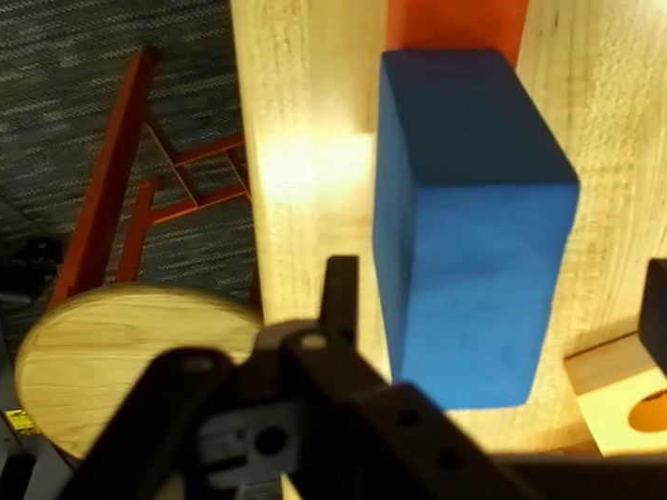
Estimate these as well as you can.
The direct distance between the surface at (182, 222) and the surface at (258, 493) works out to 97.0 cm.
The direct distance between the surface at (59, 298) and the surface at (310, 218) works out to 59.4 cm.
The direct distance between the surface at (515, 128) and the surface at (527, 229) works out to 2.8 cm.
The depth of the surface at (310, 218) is 29.9 cm.
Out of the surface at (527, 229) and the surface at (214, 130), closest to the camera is the surface at (527, 229).
